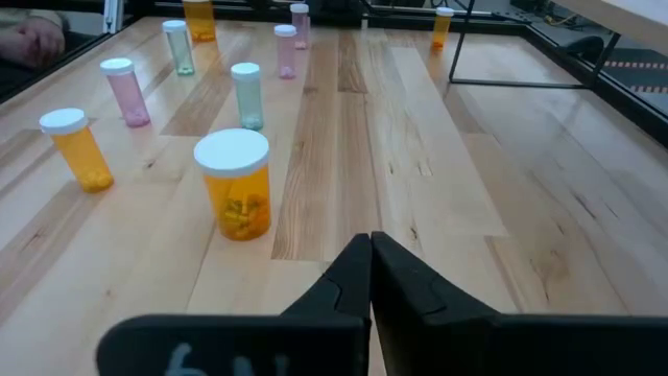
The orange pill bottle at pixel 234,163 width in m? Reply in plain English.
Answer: Close to 0.038 m.
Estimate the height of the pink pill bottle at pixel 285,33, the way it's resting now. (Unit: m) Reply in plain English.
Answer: It's 0.061 m tall.
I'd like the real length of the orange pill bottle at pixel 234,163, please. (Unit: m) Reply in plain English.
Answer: Around 0.075 m long.
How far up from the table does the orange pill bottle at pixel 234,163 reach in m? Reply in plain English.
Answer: Its top is 0.067 m up.
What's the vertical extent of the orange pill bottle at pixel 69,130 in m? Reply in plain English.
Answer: It's 0.062 m tall.
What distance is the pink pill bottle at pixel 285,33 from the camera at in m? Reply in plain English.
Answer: Depth: 0.409 m.
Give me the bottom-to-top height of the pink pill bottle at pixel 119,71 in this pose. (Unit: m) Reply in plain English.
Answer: It's 0.062 m tall.
